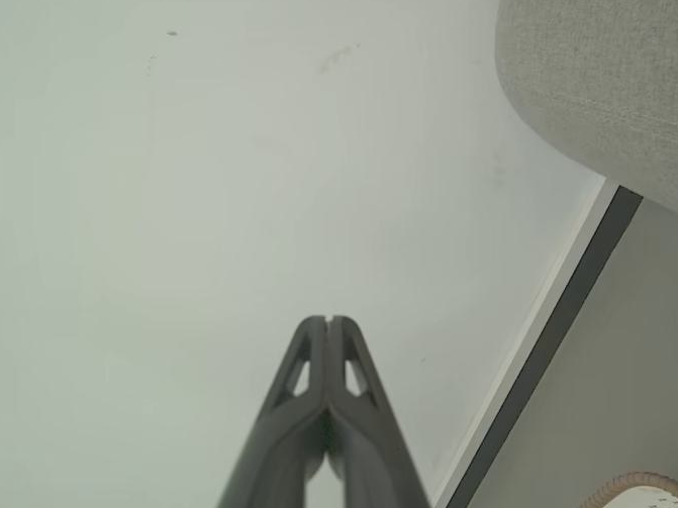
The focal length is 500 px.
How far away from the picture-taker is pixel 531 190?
0.617m

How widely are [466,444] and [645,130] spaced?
2.089 ft

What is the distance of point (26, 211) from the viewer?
0.559 m

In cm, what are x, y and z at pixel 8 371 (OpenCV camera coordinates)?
(-44.1, 15.5, 63.2)

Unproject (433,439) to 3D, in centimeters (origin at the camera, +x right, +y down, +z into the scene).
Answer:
(14.7, 29.2, 75.5)

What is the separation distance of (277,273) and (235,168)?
138mm

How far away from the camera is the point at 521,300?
2.219 ft

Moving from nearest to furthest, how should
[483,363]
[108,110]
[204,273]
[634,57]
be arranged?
1. [634,57]
2. [108,110]
3. [204,273]
4. [483,363]

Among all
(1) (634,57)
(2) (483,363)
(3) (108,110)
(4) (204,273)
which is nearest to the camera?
(1) (634,57)

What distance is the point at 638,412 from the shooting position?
582 mm

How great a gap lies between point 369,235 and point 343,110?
15.0 centimetres

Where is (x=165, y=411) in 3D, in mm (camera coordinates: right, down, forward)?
(-250, 224, 682)

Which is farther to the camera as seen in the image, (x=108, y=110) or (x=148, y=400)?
(x=148, y=400)

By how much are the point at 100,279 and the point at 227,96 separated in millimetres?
271

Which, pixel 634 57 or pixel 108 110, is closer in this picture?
pixel 634 57

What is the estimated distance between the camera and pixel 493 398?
2.409 feet

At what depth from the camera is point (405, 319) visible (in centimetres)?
66.7

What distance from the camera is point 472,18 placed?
537 millimetres

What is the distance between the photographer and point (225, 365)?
0.662 meters

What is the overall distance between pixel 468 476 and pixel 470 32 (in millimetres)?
653

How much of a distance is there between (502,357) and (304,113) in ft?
1.437

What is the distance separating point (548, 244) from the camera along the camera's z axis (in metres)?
0.648
